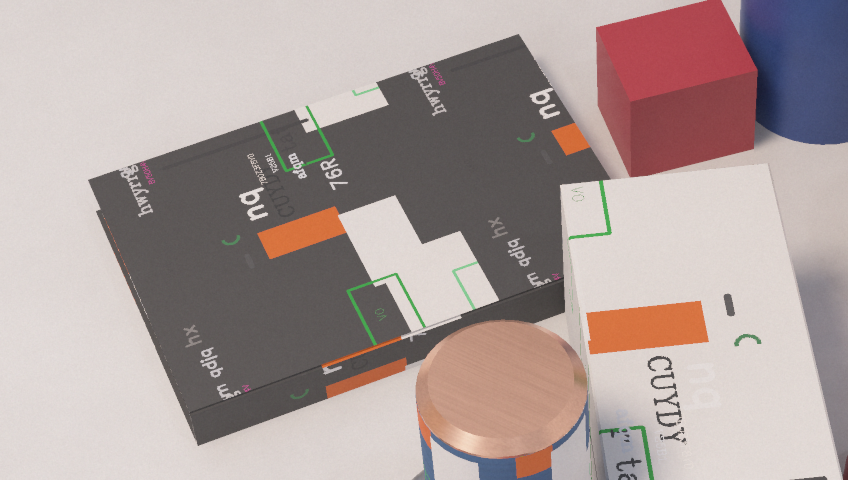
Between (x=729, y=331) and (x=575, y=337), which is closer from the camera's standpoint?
(x=729, y=331)

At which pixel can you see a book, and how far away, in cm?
(348,234), 95.7 cm

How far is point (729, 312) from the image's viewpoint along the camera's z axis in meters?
0.849

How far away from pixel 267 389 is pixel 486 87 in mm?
169

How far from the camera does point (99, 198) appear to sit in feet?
3.208

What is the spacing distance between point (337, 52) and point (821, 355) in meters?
0.253

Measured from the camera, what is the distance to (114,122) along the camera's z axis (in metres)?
1.032

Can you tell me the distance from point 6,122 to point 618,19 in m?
0.260

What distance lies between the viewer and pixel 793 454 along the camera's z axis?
0.809 meters

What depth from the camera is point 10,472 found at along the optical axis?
0.918 m

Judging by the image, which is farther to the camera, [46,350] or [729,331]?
[46,350]

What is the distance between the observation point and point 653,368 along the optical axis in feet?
2.741

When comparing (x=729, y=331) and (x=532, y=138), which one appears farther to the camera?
(x=532, y=138)

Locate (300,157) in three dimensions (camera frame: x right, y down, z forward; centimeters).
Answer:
(-4.9, -3.3, 98.5)

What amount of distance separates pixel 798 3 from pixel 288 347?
0.763ft

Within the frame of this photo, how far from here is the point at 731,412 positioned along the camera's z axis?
32.33 inches

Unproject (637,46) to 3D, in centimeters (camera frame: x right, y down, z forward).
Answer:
(8.4, -7.6, 97.7)

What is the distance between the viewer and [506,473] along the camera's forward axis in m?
0.754
